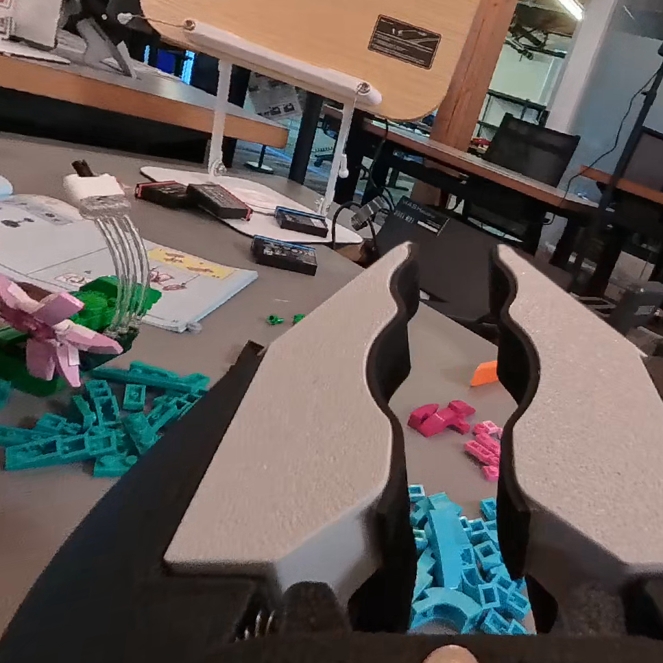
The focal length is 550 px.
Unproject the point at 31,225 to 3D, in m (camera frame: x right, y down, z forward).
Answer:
(-0.191, -0.075, 0.426)

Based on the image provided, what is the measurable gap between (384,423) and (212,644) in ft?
0.11

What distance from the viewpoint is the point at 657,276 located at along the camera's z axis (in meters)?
2.12

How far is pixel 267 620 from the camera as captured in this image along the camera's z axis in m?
0.07

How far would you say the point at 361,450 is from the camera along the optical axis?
0.08 metres

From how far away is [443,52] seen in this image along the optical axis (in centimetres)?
55.5

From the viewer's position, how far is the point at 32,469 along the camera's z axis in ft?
0.76

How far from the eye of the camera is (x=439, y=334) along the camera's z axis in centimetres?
45.1

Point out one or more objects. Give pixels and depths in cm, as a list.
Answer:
- instruction booklet (182, 282): 41.8 cm
- pink flower (40, 328): 23.1 cm

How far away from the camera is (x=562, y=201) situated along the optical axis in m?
1.66

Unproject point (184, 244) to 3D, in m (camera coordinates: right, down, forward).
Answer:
(-0.111, -0.075, 0.496)

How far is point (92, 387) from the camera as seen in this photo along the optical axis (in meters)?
0.28

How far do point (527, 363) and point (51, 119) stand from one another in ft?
2.48
